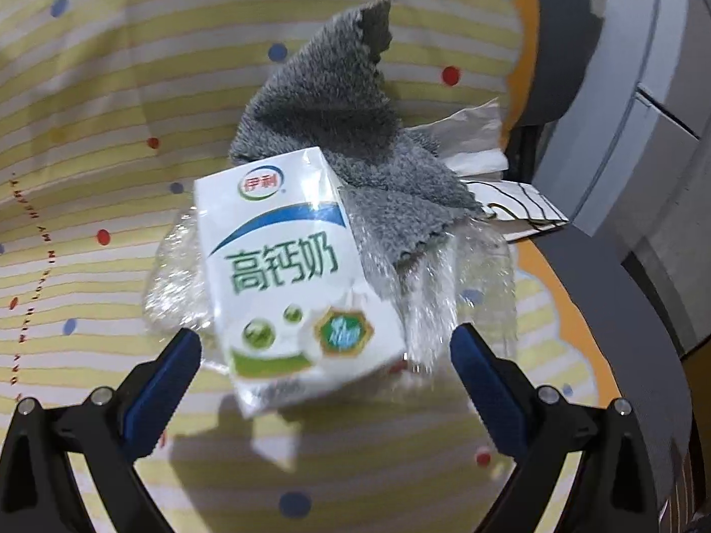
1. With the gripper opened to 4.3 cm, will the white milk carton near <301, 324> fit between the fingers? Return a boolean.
False
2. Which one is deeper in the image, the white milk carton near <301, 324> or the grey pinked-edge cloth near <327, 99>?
The grey pinked-edge cloth.
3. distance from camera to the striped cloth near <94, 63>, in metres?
0.129 m.
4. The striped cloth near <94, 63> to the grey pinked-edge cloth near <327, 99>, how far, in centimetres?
15.3 cm.
